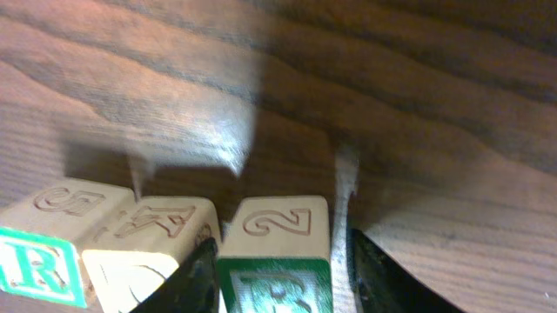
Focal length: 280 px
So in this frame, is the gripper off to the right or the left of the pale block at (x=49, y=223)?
right

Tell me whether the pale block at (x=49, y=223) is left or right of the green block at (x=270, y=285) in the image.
left

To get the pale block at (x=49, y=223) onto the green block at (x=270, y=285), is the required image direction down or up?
down

